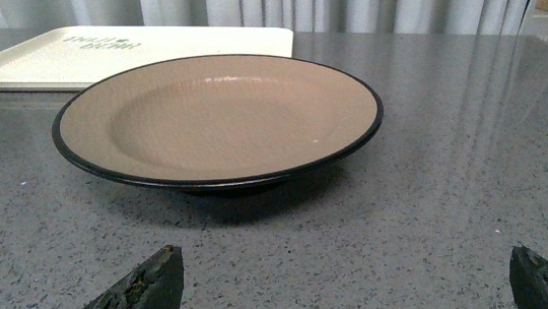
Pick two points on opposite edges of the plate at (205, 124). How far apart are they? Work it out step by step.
Physical size ~ 20.7 cm
Opposite edges: (52, 132), (382, 114)
Size in pixels = sqrt((382 - 52)**2 + (132 - 114)**2) = 330 px
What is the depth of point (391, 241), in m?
0.24
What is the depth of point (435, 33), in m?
0.73
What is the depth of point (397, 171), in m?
0.30
